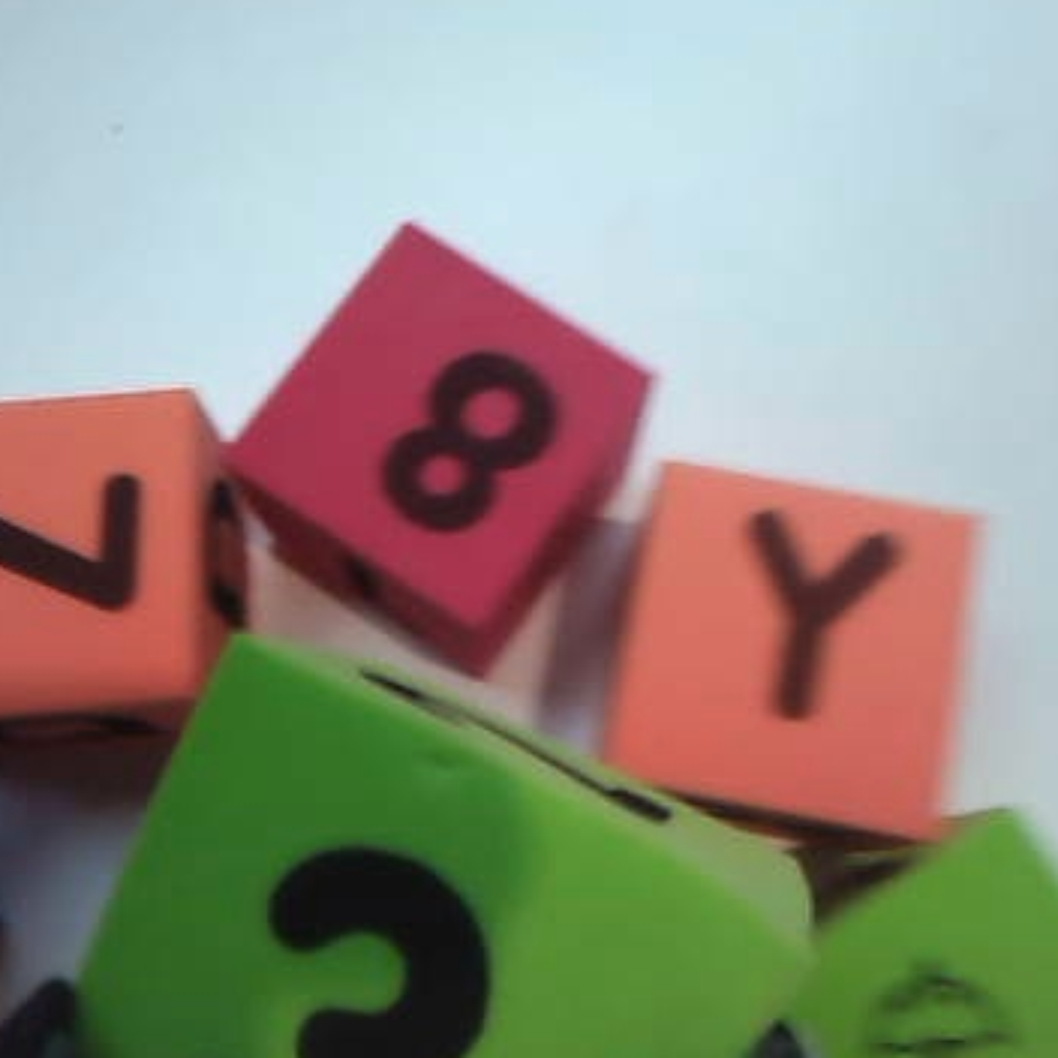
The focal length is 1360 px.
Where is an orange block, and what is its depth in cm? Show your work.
Pixel: (791, 641)
Edge pixels: (628, 624), (957, 679)
Apparent span = √((957 − 628)² + (679 − 624)²) = 334 px
True span ≈ 5.0 cm
Depth = focal length × true span ÷ apparent span = 1360 × 5.0 ÷ 334 = 20.4 cm
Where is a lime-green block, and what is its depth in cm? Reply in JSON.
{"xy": [419, 963], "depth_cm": 9.6}
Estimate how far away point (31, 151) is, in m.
0.282
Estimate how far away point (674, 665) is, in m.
0.203
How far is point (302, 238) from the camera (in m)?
0.276
